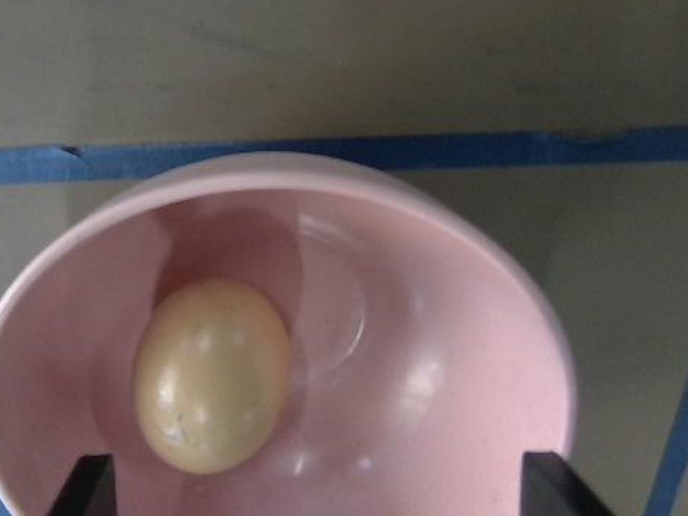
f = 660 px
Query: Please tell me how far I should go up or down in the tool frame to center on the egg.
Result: up 0.024 meters
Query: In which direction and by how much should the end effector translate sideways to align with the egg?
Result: left 0.025 meters
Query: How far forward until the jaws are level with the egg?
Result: 0.011 meters
